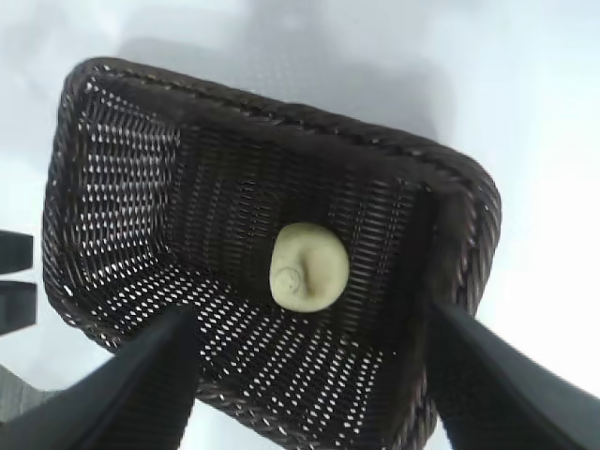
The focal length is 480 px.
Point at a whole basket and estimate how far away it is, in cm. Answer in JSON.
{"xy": [123, 159], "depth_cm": 35.2}
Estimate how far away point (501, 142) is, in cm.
29.5
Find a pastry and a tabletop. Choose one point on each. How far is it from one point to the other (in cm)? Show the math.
Pastry: at (308, 266), depth ≈ 33.8 cm
Tabletop: at (524, 113), depth ≈ 28.9 cm
Difference in the image plane ≈ 16.1 cm
Depth difference = 33.8 − 28.9 = 4.9 cm
Total distance = √(difference in the image plane² + depth difference²) = √(16.1² + 4.9²) = 16.8 cm
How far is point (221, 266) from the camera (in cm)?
37.7
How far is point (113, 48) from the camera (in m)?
0.400
